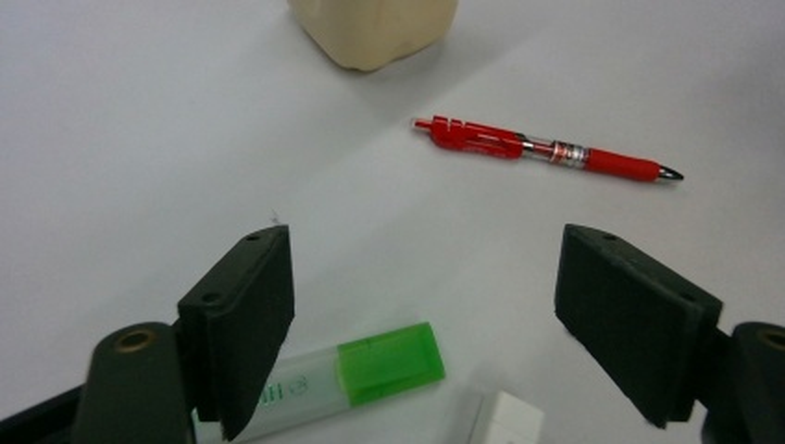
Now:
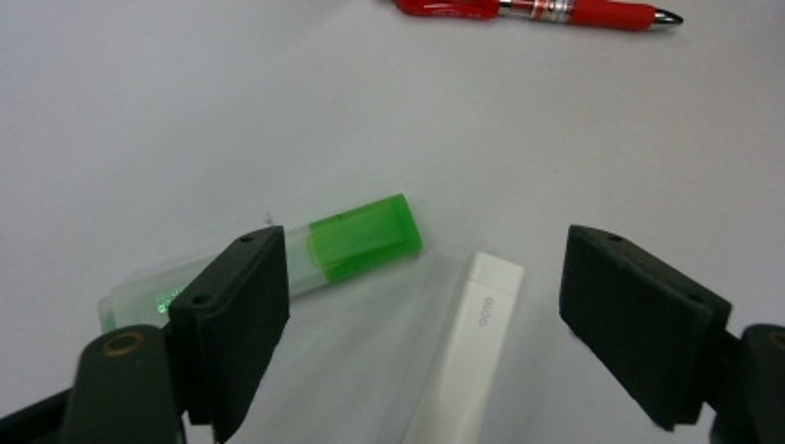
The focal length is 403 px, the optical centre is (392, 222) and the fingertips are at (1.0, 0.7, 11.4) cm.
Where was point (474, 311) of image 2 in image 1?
out of view
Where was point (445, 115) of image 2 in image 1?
[469, 244]
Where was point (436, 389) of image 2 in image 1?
out of view
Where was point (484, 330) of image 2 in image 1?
out of view
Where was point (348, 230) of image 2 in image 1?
[376, 355]
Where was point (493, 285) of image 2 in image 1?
[515, 430]
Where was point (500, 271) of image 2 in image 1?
[522, 415]
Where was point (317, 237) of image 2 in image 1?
[345, 360]
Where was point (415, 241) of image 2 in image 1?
[438, 370]
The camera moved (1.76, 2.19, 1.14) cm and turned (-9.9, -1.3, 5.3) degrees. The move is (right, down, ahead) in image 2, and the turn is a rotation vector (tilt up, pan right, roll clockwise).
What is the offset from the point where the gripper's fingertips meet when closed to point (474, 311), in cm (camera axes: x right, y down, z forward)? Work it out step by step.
In image 1: out of view, so can't triangulate
Depth ≈ 14.1 cm
Right of the camera = (x - centre x) × depth / focal length = (474 - 392) × 14.1 / 403 = 2.9 cm
Down from the camera = (y - centre y) × depth / focal length = (311 - 222) × 14.1 / 403 = 3.1 cm
Offset = (right, down, depth) - fingertips = (2.9, 3.1, 14.1) - (1.0, 0.7, 11.4) = (1.9, 2.4, 2.7) cm
Would the fingertips close on that exact spot? no
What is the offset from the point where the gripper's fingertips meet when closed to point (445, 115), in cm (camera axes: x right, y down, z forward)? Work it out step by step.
In image 1: (469, 244)
Lens distortion: small
Without the rotation = (469, 244) rotated by (9.9, 1.3, -5.3) degrees = (478, 166)
Disparity in y = 166 - 115 = 51 px
Pixels from centre = 166 - 222 = -56 px
Depth = (focal length × move down - pixels from centre × move ahead) / disparity = (403 × 2.19 - (-56) × 1.14) / 51 = (882.57 - (-63.84)) / 51 = 946.41 / 51 = 18.6 cm
Right of the camera = (x - centre x) × depth / focal length = (445 - 392) × 18.6 / 403 = 2.4 cm
Down from the camera = (y - centre y) × depth / focal length = (115 - 222) × 18.6 / 403 = -4.9 cm
Offset = (right, down, depth) - fingertips = (2.4, -4.9, 18.6) - (1.0, 0.7, 11.4) = (1.4, -5.6, 7.2) cm
Would the fingertips close on that exact spot? no
